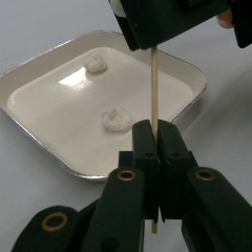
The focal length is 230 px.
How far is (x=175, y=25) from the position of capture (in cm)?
8.9

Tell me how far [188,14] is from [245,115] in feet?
0.457

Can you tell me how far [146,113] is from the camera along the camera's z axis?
19.7cm

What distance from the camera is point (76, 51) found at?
252mm

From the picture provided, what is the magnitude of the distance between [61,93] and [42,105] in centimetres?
2.2

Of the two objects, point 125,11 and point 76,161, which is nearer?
point 125,11

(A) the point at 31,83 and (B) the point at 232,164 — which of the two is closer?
(B) the point at 232,164

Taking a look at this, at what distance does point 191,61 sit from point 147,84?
0.069 meters

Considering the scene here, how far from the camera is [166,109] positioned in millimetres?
199

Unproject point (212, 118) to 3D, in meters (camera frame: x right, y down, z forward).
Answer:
(0.075, -0.007, 0.196)

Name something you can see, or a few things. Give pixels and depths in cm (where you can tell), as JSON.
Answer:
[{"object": "tray", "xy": [11, 79], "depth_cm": 21.2}, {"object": "thin wooden skewer", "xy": [153, 84]}]

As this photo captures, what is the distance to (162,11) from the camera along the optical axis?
0.086m

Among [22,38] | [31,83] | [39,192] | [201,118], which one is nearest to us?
[39,192]

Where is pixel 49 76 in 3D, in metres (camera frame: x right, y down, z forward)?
(-0.077, -0.051, 0.232)

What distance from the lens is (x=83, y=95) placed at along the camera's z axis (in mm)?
213

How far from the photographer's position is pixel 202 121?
0.194 m

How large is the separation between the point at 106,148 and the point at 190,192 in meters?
0.112

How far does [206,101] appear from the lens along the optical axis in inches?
8.28
